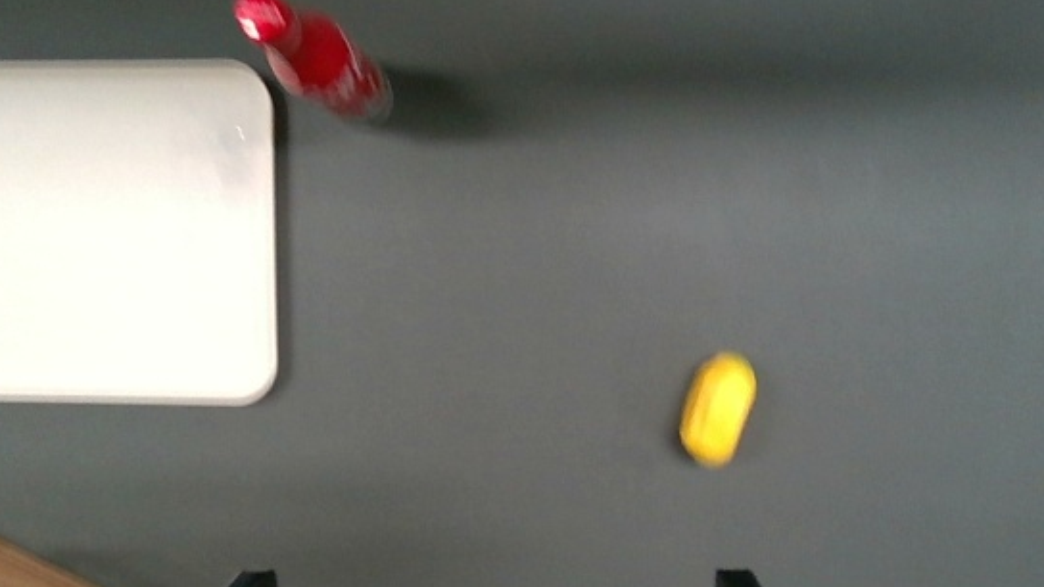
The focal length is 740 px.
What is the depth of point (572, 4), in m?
0.570
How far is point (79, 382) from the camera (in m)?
0.603
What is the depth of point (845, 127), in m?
0.575
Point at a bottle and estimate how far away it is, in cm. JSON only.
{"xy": [319, 66], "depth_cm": 45.0}
